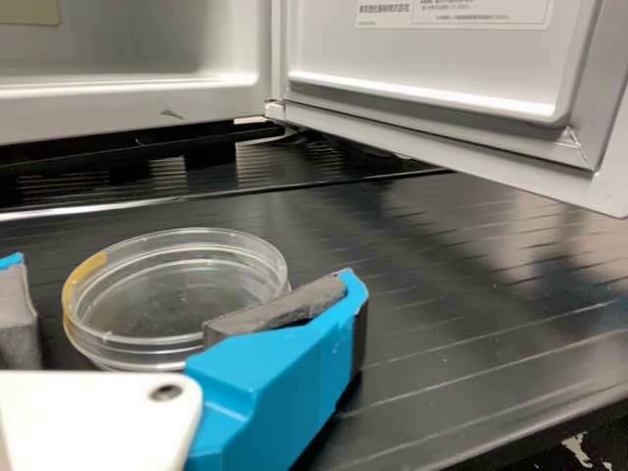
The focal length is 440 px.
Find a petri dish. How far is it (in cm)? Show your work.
Position in the image: (146, 270)
Edges: (79, 352), (248, 233)
Span in pixels = sqrt((248 - 79)^2 + (352 - 233)^2) = 207 px
Physical span ≈ 10.0 cm
Distance from the camera = focal length * physical span / span in pixels = 440 * 10.0 / 207 = 21.3 cm
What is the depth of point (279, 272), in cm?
21.1
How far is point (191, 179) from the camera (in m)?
0.386
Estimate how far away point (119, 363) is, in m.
0.160
